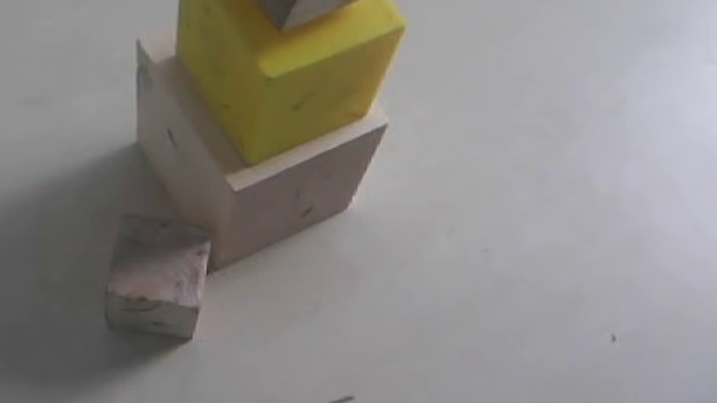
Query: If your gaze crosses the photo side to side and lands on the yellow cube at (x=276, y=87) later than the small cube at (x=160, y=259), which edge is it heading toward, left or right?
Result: right
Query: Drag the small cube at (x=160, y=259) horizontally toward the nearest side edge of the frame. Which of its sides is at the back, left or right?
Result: right
